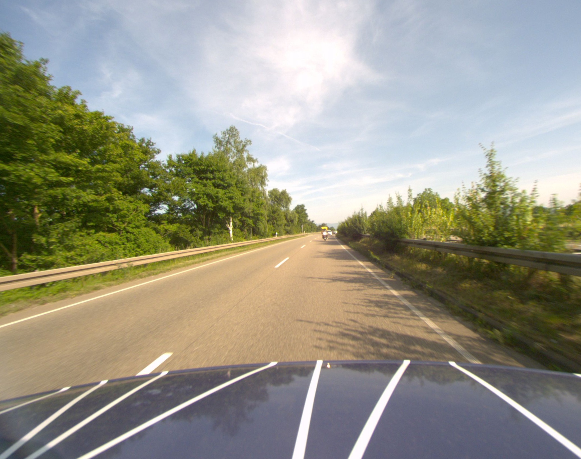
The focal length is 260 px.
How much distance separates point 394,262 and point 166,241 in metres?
14.7

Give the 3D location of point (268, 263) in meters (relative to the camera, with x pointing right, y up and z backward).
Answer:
(-1.07, -1.75, -13.45)

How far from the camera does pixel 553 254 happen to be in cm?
371

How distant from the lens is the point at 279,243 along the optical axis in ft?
109

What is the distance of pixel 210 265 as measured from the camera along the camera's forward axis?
13.5 meters

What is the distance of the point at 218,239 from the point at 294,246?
22.9ft

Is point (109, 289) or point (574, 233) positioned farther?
point (109, 289)

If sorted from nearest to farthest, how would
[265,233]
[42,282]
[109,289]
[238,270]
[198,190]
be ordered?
[42,282] → [109,289] → [238,270] → [198,190] → [265,233]

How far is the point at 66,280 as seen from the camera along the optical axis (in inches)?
301

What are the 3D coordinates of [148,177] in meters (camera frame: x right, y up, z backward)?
(-10.02, 3.73, -19.86)

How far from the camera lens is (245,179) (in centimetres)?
2569

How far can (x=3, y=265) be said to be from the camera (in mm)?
12146

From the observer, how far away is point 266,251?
20518 mm

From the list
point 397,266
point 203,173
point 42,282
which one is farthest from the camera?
point 203,173

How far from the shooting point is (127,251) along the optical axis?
14.4 meters

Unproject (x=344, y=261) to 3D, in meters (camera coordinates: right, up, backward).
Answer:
(2.78, -1.61, -12.83)

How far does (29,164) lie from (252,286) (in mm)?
6904

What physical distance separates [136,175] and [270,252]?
967cm

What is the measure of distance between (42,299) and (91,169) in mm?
7147

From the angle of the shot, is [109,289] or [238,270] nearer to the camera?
[109,289]

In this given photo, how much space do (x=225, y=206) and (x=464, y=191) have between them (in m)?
18.3

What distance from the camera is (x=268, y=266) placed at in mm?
12428

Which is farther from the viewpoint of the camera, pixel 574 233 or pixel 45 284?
pixel 45 284
